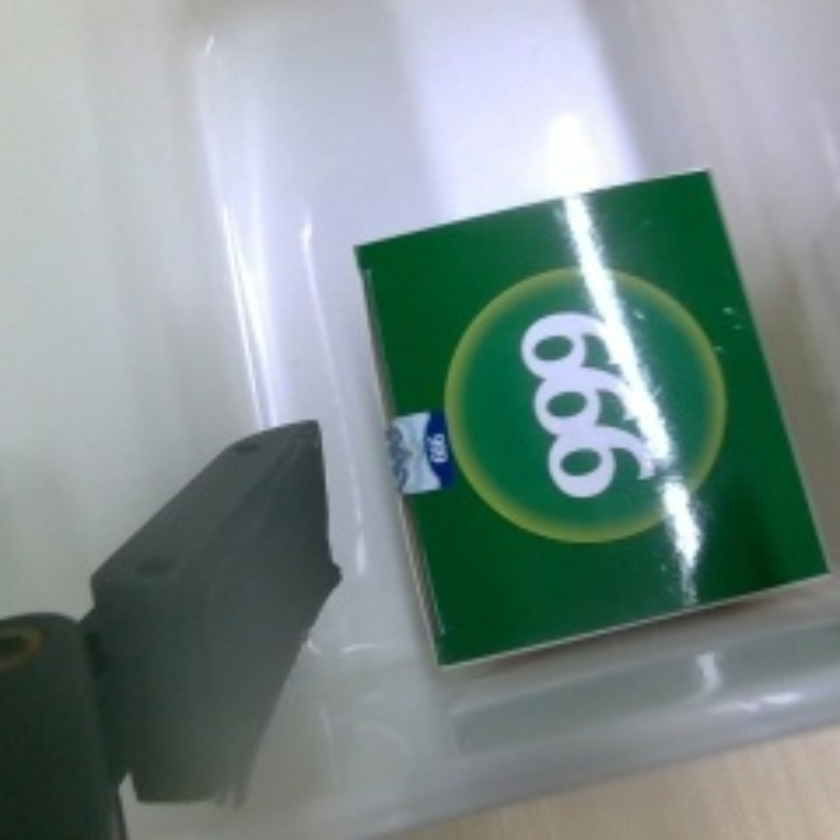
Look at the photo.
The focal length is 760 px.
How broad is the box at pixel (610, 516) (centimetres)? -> 7.3cm
